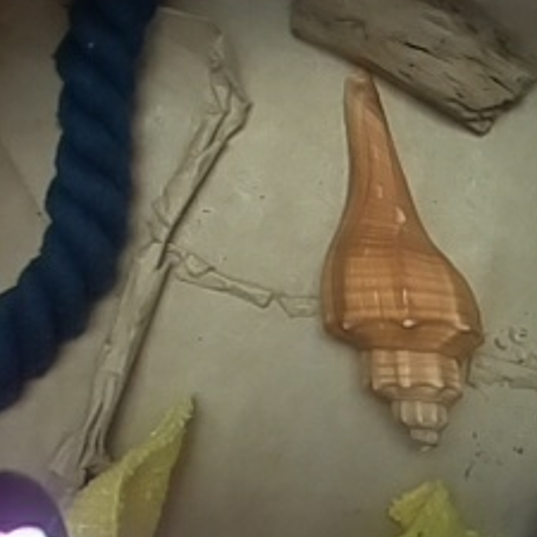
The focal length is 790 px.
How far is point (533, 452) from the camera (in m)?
0.18
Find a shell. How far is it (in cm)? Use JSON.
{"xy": [397, 287], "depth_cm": 16.1}
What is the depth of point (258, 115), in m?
0.18
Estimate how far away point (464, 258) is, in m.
0.18
